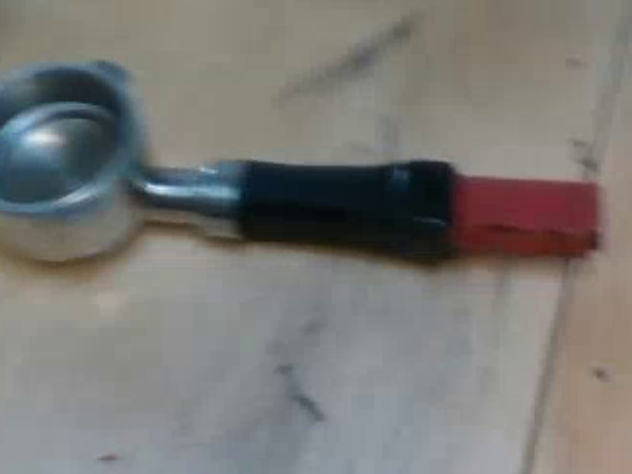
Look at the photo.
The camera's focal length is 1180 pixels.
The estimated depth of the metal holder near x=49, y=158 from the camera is 40 cm.
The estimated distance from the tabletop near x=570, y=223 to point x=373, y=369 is 8 cm.
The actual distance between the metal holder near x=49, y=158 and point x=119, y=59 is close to 6 cm.
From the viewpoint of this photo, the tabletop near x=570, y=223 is 37 cm away.
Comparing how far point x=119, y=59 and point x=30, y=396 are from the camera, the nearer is point x=30, y=396.
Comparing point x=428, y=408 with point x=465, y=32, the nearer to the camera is point x=428, y=408.
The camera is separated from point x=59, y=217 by 36 cm.
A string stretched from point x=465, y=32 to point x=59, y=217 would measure 17 cm.
